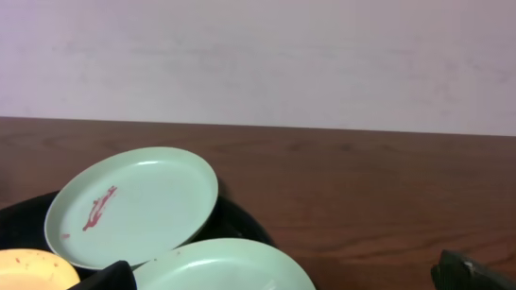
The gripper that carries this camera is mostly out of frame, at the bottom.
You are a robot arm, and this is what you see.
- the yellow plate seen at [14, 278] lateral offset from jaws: 24.4 centimetres left
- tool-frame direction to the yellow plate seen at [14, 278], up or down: down
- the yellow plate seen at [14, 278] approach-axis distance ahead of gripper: 14.1 centimetres
